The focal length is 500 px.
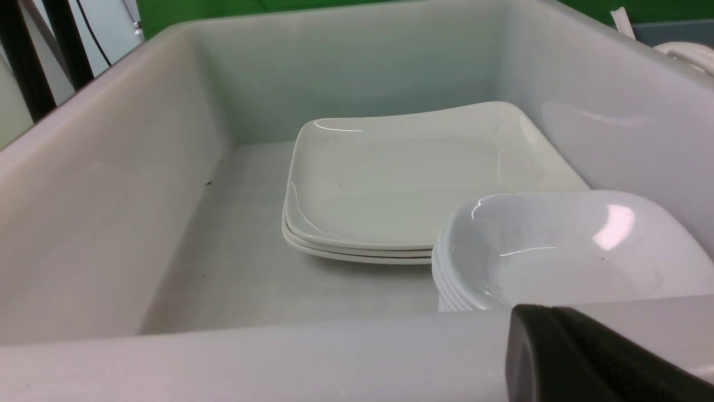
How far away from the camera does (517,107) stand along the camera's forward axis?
0.52m

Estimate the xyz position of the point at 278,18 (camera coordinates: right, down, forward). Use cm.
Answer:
(-8.6, -20.2, 54.1)

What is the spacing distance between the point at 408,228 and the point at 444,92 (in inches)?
9.60

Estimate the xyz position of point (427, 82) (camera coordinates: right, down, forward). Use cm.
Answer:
(7.8, -14.2, 57.5)

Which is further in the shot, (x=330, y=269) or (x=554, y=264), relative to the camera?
(x=330, y=269)

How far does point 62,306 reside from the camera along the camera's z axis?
27.4 cm

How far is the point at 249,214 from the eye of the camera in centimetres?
46.3

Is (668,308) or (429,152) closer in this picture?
(668,308)

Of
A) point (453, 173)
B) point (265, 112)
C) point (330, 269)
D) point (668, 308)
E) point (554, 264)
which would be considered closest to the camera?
point (668, 308)

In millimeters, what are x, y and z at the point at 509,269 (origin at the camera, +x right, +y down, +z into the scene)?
(84, 35, 282)

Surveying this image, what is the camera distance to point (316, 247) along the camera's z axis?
37.1 centimetres

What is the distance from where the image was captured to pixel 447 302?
24.5 centimetres

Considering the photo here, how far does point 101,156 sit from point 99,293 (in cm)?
9.1

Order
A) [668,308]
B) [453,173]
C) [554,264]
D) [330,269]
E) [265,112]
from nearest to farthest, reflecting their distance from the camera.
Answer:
[668,308] < [554,264] < [330,269] < [453,173] < [265,112]

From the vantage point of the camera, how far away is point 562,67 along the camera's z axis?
43.8 centimetres

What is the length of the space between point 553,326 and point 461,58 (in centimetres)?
50.4

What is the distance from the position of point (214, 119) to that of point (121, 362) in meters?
0.47

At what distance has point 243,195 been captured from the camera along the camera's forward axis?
49.6 centimetres

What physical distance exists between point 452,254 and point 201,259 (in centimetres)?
22.9

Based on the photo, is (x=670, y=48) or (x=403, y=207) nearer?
(x=403, y=207)

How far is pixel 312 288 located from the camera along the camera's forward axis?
366mm

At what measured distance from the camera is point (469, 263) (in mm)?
269

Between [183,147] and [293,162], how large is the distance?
0.11 m
